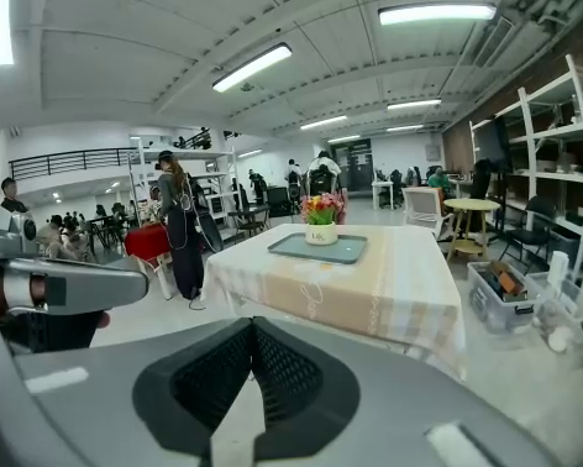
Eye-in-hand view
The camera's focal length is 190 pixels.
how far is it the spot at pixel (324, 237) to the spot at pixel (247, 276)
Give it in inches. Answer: 12.7
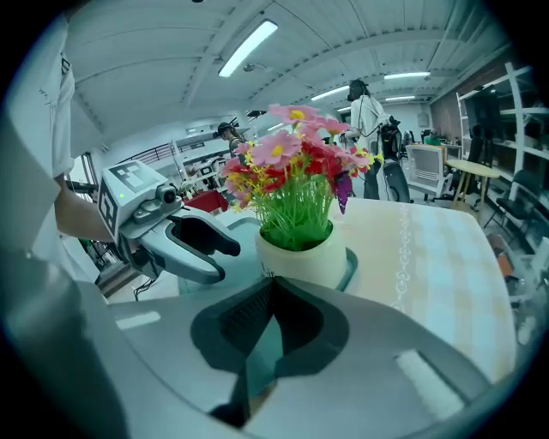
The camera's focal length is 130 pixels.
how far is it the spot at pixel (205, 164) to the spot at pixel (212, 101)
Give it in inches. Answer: 77.5
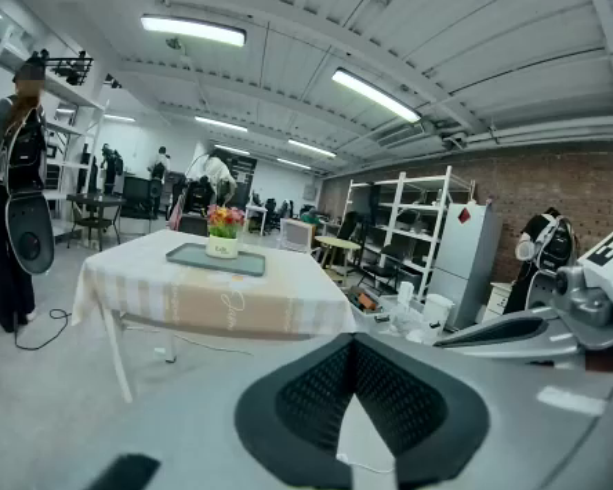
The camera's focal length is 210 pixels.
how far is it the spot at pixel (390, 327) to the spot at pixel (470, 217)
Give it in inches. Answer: 60.7
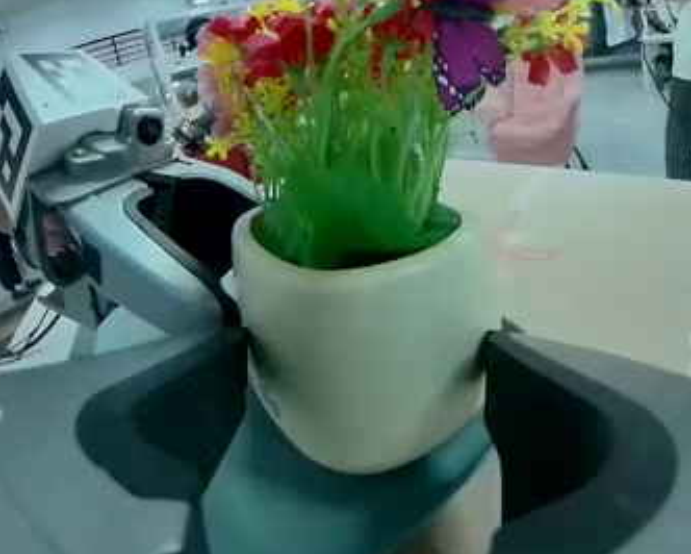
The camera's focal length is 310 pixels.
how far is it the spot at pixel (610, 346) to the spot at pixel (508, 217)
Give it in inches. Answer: 5.9
